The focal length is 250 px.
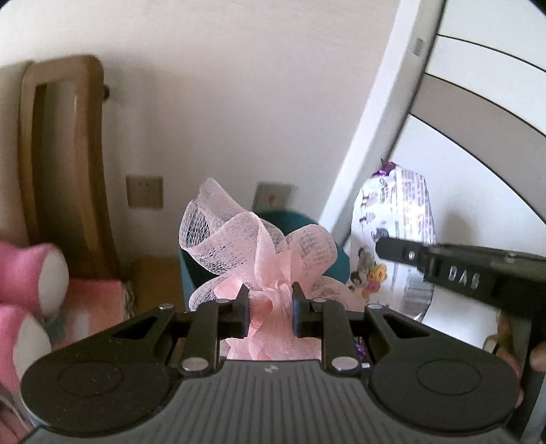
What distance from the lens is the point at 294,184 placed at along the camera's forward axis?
562 mm

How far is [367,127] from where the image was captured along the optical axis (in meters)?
0.495

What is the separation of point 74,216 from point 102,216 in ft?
0.175

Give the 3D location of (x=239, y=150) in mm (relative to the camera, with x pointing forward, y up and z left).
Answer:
(475, 149, 58)

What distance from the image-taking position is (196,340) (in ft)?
0.226

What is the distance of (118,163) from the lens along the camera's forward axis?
1.336ft

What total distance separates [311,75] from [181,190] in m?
0.336

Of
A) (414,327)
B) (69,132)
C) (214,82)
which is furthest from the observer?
(214,82)

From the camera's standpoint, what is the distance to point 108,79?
31.0 centimetres

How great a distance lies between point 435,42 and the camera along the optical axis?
31.9 centimetres

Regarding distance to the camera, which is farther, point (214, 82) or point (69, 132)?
point (214, 82)

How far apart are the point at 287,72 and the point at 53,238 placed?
0.526 metres

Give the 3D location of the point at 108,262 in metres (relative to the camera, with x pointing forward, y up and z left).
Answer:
(0.427, -0.065, 0.312)

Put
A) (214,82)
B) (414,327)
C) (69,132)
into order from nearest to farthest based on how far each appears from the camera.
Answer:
(414,327) → (69,132) → (214,82)

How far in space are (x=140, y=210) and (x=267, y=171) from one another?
0.278 metres

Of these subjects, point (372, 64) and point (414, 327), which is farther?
point (372, 64)

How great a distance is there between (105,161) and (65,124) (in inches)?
5.23

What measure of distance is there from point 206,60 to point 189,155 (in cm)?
17.9

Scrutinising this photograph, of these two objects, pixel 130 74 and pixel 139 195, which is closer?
pixel 130 74

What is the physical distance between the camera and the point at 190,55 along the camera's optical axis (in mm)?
336

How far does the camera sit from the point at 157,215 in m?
0.508

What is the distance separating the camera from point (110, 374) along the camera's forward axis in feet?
0.166

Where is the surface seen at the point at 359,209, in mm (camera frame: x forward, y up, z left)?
(227, 18, -82)
